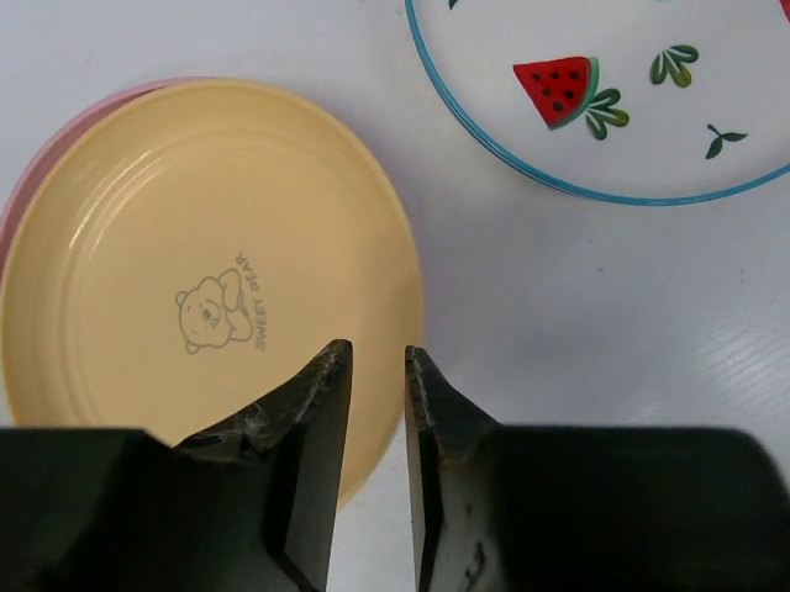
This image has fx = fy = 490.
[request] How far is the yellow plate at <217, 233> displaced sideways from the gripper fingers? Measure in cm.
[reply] Left 8.0 centimetres
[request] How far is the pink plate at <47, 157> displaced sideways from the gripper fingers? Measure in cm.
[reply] Left 15.2 centimetres
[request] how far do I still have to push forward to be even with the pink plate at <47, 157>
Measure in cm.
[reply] 10.4 centimetres
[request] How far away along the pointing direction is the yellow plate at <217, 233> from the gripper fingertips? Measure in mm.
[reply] 91 millimetres
